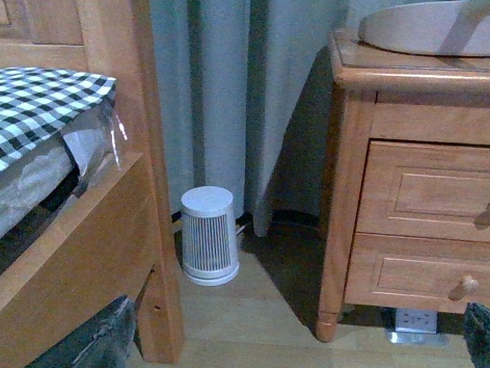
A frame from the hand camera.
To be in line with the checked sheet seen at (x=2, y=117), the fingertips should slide 21.0 centimetres left.
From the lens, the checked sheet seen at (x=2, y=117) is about 32.1 centimetres away.
